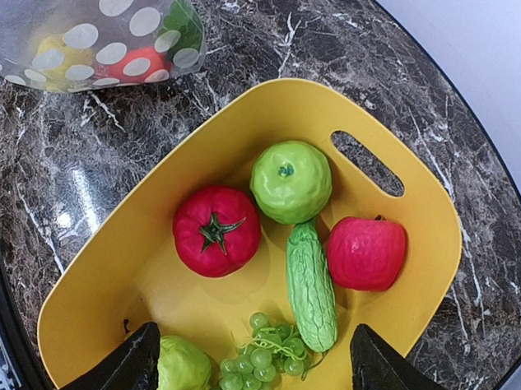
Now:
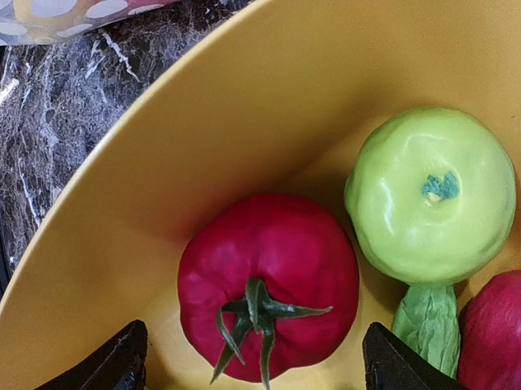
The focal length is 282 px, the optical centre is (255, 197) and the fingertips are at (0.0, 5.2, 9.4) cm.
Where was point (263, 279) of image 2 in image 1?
[217, 214]
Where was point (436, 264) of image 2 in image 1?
[289, 201]
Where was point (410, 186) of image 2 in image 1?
[273, 172]
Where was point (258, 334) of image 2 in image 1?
[216, 241]
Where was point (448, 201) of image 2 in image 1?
[289, 175]
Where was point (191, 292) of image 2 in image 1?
[183, 227]
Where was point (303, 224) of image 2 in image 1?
[230, 192]
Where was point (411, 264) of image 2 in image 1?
[277, 202]
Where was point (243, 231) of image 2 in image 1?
[206, 196]
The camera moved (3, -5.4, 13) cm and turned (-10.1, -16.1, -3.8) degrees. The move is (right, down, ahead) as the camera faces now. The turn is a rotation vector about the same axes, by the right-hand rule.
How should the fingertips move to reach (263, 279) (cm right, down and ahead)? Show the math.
Match in image 1: (217, 214)
Lens distortion: small
With the camera's turn undone = (217, 214) rotated by (10.1, 16.1, 3.8) degrees = (298, 164)
Parallax in y = 164 − 279 = -115 px
Pixels from centre = 164 − 197 = -33 px
Depth = (focal length × move down − pixels from centre × move ahead) ÷ parallax = (282 × (-5.4) − (-33) × 13) ÷ (-115) = (-1522.8 − (-429)) ÷ (-115) = -1093.8 ÷ (-115) = 9.5 cm
Right of the camera = (x − centre x) × depth ÷ focal length = (263 − 255) × 9.5 ÷ 282 = 0.3 cm
Down from the camera = (y − centre y) × depth ÷ focal length = (279 − 197) × 9.5 ÷ 282 = 2.8 cm
Offset = (right, down, depth) − fingertips = (0.3, 2.8, 9.5) − (0.0, 5.2, 9.4) = (0.3, -2.4, 0.1) cm
If I closed now, would that point be between the fingertips? no
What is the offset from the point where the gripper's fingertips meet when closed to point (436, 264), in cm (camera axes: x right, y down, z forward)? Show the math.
Match in image 1: (289, 201)
Lens distortion: too large to triangulate
Estimated depth ≈ 7.8 cm
Right of the camera ≈ 6.0 cm
Down from the camera ≈ 2.2 cm
Offset = (right, down, depth) − fingertips = (6.0, 2.2, 7.8) − (0.0, 5.2, 9.4) = (6.0, -3.0, -1.6) cm
If I closed now, would that point be between the fingertips? no
